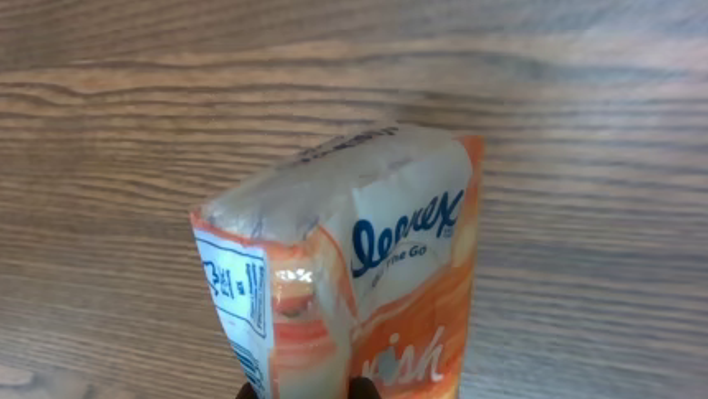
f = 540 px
camera to pixel (700, 122) distance pls
Report lengths in inches. Just the number.
=> 7.1
Can you tell how far pixel (694, 225) is from the camera in inches? Just the number.
=> 7.3
Which of the two, pixel (349, 56) or pixel (224, 220), is further from the camera?
=> pixel (349, 56)
Can you tell how far pixel (638, 213) is from the camera in inches? Just the number.
=> 7.4
the depth at pixel (422, 25) in inches? Just the number.
=> 7.8
If I'm looking through this camera, how far away is pixel (572, 314) in inches? Just the number.
=> 7.8
What is the direct line distance between pixel (638, 213) and pixel (224, 220) in inches? Just the number.
=> 6.4
how far between pixel (694, 225) and pixel (572, 314)
Report lengths in inches. Just the number.
=> 1.9
